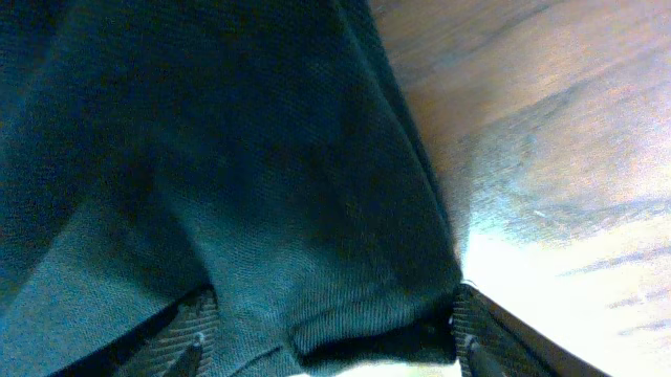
Shift the hand to face the fabric at (215,163): how much over and up or down, in metres? Tell me briefly.
Answer:
About 0.03 metres to the left and 0.04 metres up.
how far away is the fabric at (215,163) from the camera in this shot
(Unit: metres) Tell me briefly.
Answer:
Estimated at 0.07 metres.
